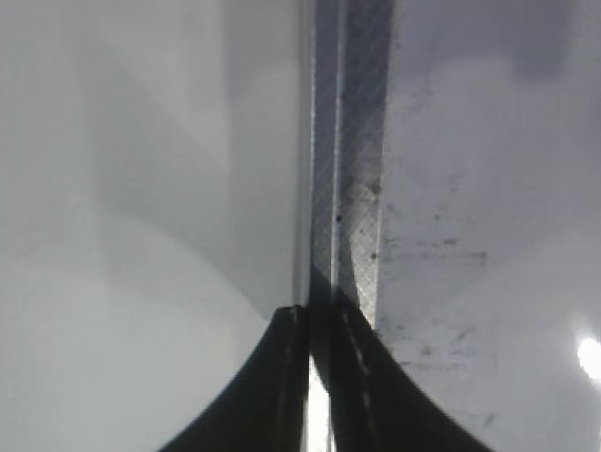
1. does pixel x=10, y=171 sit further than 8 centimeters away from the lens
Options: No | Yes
Yes
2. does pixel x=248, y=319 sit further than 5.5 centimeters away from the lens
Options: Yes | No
Yes
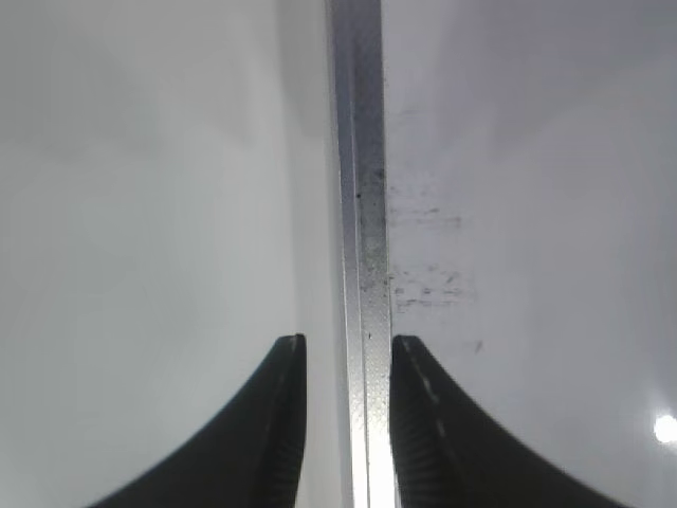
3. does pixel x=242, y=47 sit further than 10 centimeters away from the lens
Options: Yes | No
Yes
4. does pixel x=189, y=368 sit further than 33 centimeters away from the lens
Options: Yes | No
No
